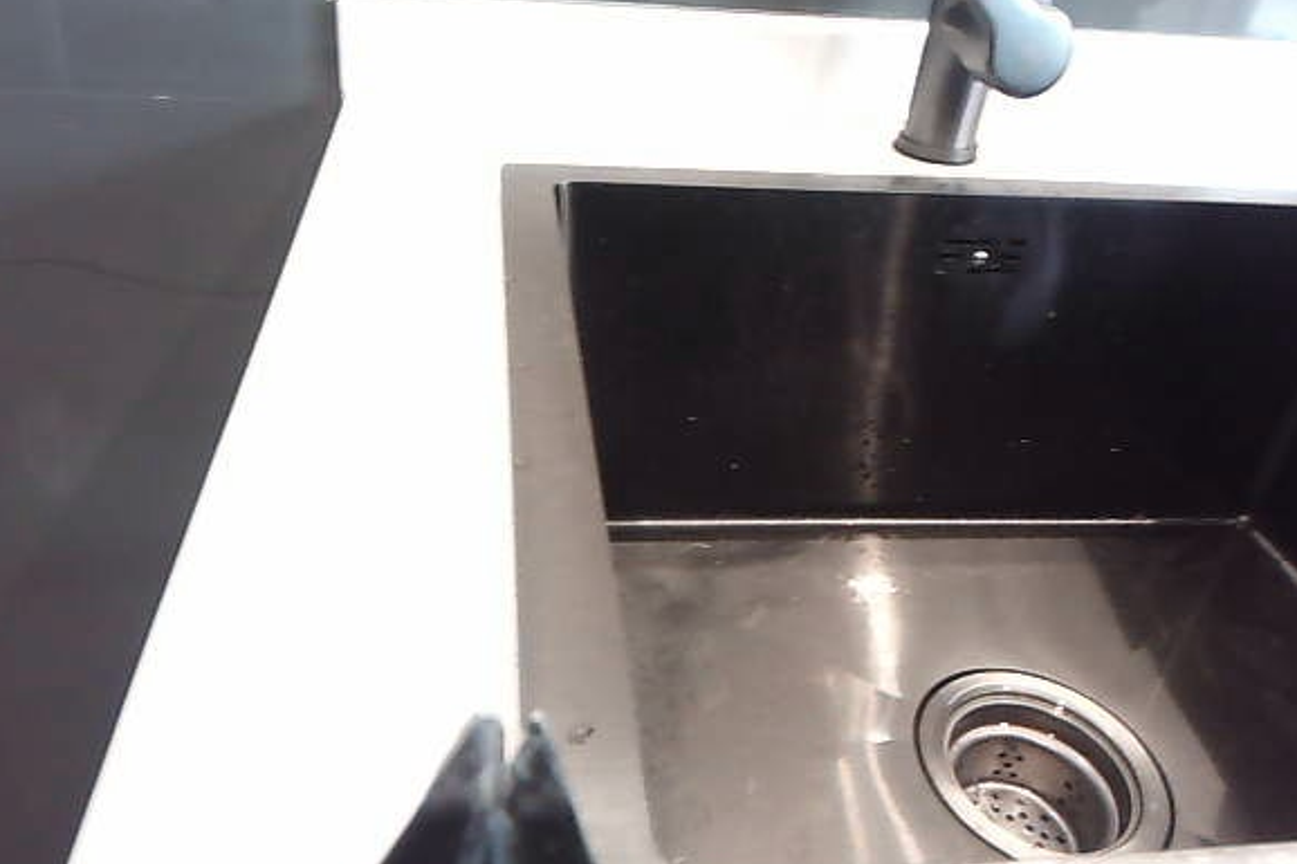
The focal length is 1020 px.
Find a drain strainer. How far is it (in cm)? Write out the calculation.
Location: (1031, 761)
Edges: (925, 764), (1154, 764)
Size in pixels = 1154 - 925 = 229 px
True size ≈ 10.5 cm
Distance from the camera = focal length × true size / size in pixels = 1020 × 10.5 / 229 = 46.8 cm
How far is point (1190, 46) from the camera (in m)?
0.628
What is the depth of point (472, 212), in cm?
45.1
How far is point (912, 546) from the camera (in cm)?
58.8
